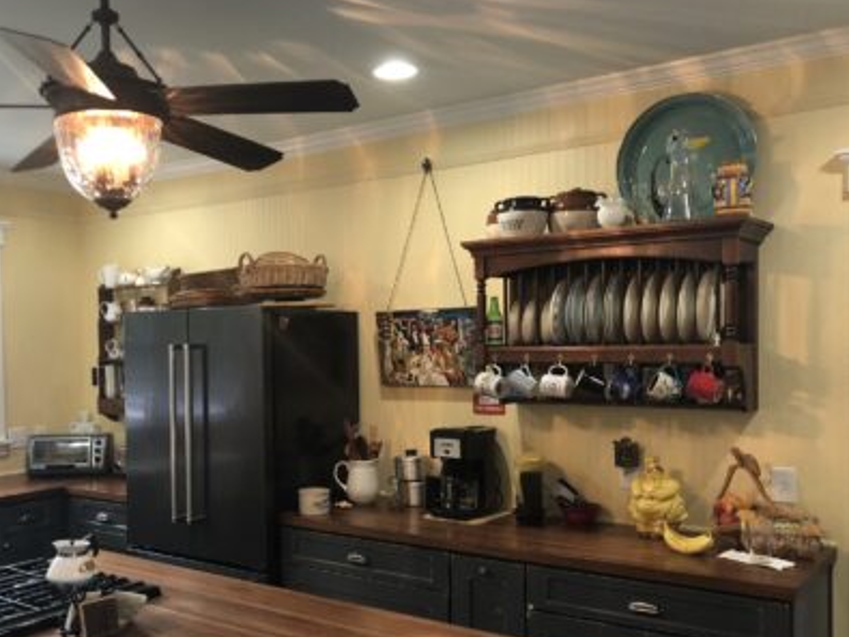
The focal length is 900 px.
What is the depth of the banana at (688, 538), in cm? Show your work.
Opposite edges: (662, 536), (714, 546)
True size ≈ 17.0 cm
Size in pixels = √((714 − 662)² + (546 − 536)²) = 53 px
Depth = focal length × true size / size in pixels = 900 × 17.0 / 53 = 288.7 cm
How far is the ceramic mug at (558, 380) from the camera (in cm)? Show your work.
Opposite edges: (537, 382), (574, 382)
True size ≈ 13.3 cm
Size in pixels = 574 − 537 = 37 px
Depth = focal length × true size / size in pixels = 900 × 13.3 / 37 = 323.5 cm
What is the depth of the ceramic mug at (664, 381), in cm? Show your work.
Opposite edges: (664, 365), (664, 402)
True size ≈ 12.6 cm
Size in pixels = 402 − 365 = 37 px
Depth = focal length × true size / size in pixels = 900 × 12.6 / 37 = 306.5 cm
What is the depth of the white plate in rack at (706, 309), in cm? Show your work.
Opposite edges: (707, 269), (705, 342)
True size ≈ 23.6 cm
Size in pixels = √((707 − 705)² + (342 − 269)²) = 73 px
Depth = focal length × true size / size in pixels = 900 × 23.6 / 73 = 291.0 cm
